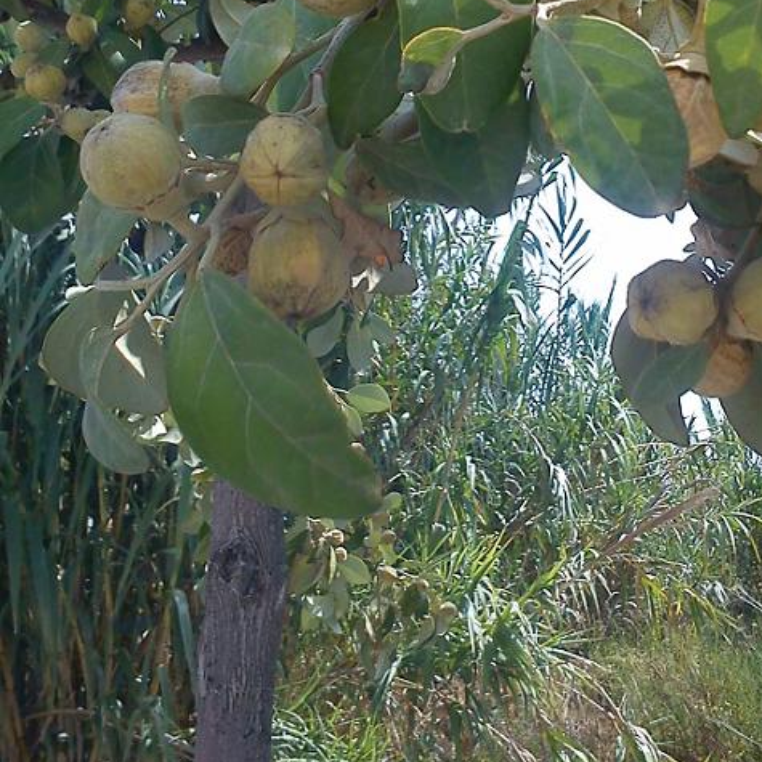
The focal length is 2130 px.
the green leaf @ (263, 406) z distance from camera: 0.489 m.
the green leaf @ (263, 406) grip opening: 0.034 m.
